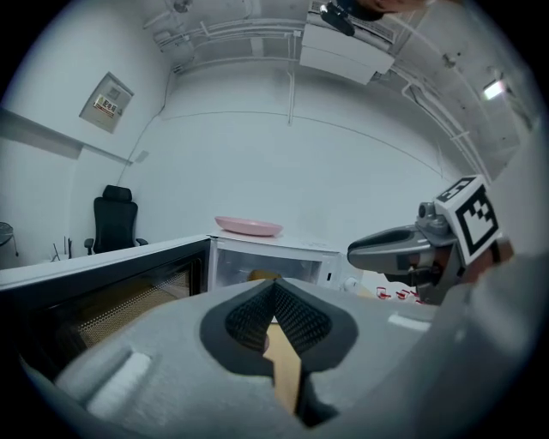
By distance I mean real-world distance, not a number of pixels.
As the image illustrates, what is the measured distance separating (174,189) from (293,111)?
148.4 cm

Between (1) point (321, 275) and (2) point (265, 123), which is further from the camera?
(2) point (265, 123)

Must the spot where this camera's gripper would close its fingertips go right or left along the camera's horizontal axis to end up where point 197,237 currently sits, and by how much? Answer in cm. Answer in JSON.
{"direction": "left", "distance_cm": 17.7}

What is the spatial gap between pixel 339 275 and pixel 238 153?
1228 millimetres

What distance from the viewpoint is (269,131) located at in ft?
3.731

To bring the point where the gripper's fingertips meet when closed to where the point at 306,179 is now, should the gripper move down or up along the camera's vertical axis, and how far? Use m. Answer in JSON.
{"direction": "up", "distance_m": 0.380}

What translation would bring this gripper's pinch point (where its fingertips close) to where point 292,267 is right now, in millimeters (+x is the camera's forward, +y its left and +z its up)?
(460, -80, -187)

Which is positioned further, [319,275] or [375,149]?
[375,149]

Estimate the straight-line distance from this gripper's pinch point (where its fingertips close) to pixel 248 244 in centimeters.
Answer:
21.2

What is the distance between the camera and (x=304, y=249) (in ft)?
1.048

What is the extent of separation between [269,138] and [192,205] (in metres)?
0.990

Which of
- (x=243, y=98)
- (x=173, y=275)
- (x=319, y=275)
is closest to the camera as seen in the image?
(x=173, y=275)

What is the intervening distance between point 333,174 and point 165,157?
5.958 ft

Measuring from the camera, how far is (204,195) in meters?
1.140

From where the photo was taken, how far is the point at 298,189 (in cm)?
113.8

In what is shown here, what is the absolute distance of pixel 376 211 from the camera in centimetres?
114.0

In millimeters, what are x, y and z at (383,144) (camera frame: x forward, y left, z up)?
(1139, -1300, 839)

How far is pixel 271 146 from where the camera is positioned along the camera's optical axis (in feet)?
3.732

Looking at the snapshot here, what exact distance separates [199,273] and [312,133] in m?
1.413

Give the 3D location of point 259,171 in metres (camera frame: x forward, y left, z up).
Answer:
(1.139, 0.130, 0.396)

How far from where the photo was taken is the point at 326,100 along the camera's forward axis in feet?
3.732

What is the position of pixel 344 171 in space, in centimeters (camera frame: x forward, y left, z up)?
(113.8, -68.9, 42.5)

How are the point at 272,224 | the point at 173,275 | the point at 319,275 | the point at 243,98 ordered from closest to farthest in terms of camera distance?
the point at 173,275 < the point at 319,275 < the point at 272,224 < the point at 243,98

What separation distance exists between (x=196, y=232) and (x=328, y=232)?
49.42 inches

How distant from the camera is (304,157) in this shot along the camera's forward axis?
3.733 ft

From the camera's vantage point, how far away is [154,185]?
3.725 ft

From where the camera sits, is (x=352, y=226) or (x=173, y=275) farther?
(x=352, y=226)
